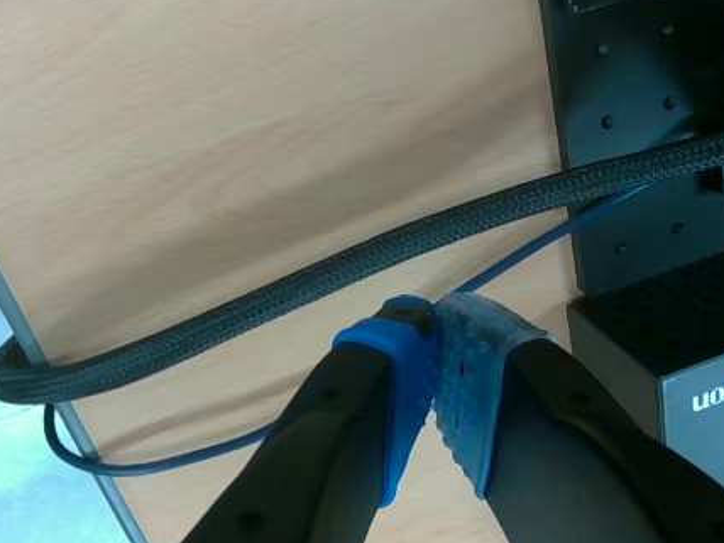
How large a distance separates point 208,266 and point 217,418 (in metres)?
0.073

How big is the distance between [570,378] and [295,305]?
17.8 centimetres

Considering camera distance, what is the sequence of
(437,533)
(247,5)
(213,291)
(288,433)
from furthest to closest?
(437,533) → (213,291) → (247,5) → (288,433)

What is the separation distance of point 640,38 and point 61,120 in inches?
9.13

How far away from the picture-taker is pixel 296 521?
2.70 inches

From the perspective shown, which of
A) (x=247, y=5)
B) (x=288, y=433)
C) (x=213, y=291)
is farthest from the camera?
(x=213, y=291)

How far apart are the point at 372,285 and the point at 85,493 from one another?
1.110 meters

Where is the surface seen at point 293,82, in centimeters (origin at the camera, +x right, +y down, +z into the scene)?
(-2.6, -7.3, 26.1)

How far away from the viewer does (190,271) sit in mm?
278

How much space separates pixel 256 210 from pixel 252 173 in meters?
0.015

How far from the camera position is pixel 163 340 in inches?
10.08

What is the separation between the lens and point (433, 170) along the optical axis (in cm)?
28.5

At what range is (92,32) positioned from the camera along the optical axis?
0.793ft

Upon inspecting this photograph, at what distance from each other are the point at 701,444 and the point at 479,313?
0.201 m

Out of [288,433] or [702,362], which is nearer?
[288,433]

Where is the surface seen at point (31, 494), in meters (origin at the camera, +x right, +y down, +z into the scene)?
(-0.593, 0.401, 1.179)

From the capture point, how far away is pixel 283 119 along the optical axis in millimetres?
265

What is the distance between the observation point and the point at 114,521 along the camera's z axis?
1.228m

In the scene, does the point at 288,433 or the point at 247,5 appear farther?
the point at 247,5

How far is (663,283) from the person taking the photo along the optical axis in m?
0.310

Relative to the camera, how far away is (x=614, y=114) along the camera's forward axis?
0.941 feet

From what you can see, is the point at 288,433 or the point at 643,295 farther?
the point at 643,295

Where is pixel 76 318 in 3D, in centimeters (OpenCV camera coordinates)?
(-11.7, 2.0, 27.5)
